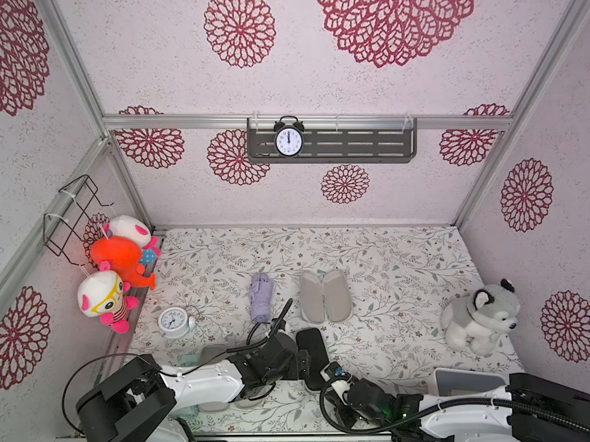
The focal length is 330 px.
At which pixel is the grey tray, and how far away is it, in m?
(443, 379), 0.820 m
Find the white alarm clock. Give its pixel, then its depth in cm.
(174, 323), 94.7 cm
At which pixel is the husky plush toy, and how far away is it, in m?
(473, 323), 0.860 m
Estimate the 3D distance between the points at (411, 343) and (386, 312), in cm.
11.4
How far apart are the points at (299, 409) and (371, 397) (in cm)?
26.3
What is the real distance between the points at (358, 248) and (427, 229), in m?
0.290
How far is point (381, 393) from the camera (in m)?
0.649
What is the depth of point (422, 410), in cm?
60.6
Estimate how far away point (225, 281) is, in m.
1.081
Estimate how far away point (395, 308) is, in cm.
102.4
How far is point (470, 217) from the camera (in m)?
1.215
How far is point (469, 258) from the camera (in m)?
1.148
